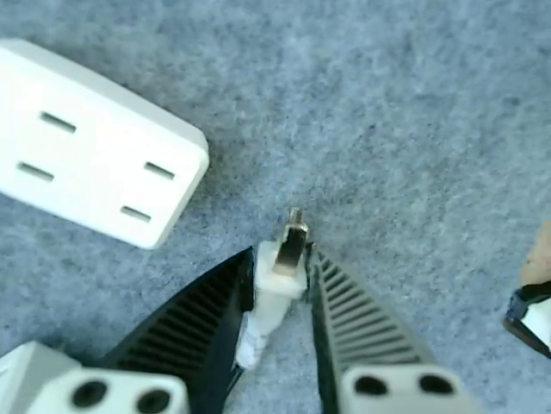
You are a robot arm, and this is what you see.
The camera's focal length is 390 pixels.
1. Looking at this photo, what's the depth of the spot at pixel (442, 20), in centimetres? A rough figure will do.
About 10 cm from the camera.
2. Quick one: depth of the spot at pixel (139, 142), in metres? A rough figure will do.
0.08 m from the camera.
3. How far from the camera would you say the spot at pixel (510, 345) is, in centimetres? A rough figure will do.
It's about 17 cm away.
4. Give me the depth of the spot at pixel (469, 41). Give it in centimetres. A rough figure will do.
Approximately 11 cm.
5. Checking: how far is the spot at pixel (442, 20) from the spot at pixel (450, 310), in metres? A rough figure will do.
Best guess: 0.11 m.
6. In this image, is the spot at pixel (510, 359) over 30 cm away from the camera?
no
